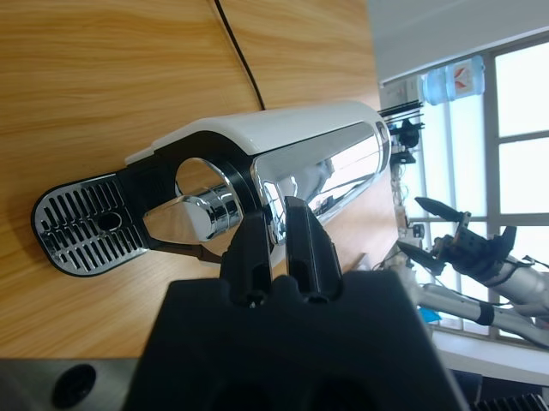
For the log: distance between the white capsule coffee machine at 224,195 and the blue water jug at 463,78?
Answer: approximately 214.3 centimeters
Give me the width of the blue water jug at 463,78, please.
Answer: approximately 22.9 centimeters
